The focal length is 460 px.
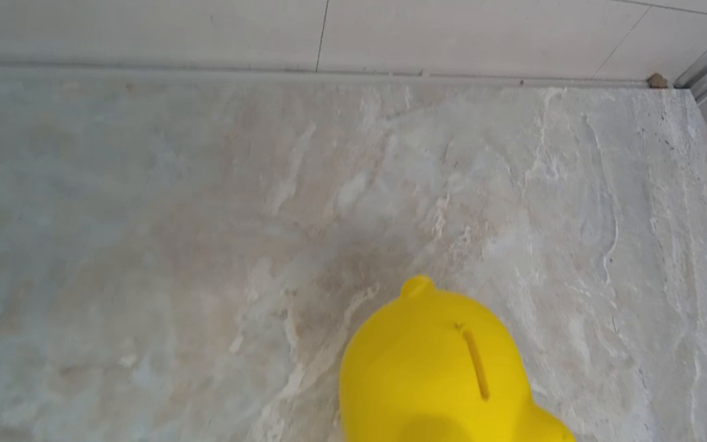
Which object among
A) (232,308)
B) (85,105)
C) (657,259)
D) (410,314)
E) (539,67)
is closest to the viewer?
(410,314)

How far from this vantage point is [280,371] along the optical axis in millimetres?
272

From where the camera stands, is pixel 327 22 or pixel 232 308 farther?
pixel 327 22

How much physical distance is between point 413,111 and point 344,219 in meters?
0.112

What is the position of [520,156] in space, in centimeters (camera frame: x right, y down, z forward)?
(14.4, -5.1, 38.5)

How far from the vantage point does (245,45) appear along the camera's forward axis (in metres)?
0.348

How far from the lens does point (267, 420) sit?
25.9 cm

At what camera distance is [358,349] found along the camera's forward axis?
22.5cm

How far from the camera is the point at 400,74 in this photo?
39.0cm

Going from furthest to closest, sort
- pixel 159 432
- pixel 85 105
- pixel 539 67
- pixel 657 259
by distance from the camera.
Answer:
1. pixel 539 67
2. pixel 657 259
3. pixel 85 105
4. pixel 159 432

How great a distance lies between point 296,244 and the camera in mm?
309

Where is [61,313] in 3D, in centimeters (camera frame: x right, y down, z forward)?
(-14.7, 4.7, 26.3)

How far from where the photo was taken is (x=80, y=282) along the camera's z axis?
272mm

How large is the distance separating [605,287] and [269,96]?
0.962 ft

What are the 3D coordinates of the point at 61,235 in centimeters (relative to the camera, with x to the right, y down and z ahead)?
(-15.3, 1.0, 28.1)

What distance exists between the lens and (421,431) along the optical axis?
0.598 ft

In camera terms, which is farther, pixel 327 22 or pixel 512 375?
pixel 327 22

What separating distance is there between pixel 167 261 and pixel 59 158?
0.262 ft

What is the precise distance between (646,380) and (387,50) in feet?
1.046

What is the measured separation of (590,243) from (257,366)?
0.278 m

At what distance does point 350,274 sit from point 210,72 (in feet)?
0.522

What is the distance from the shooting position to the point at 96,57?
13.05 inches

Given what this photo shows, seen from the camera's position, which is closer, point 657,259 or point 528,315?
point 528,315
